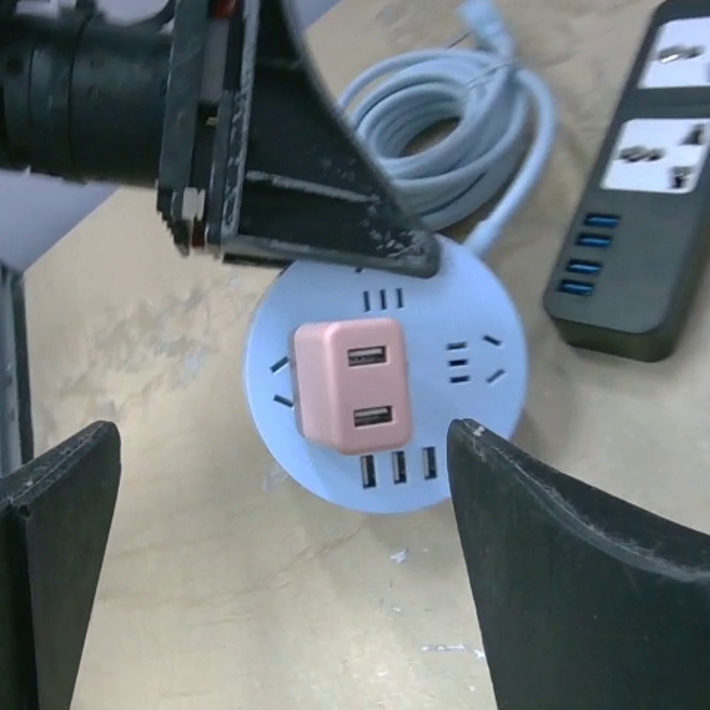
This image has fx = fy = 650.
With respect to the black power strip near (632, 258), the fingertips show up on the left side of the frame.
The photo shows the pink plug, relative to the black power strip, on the left.
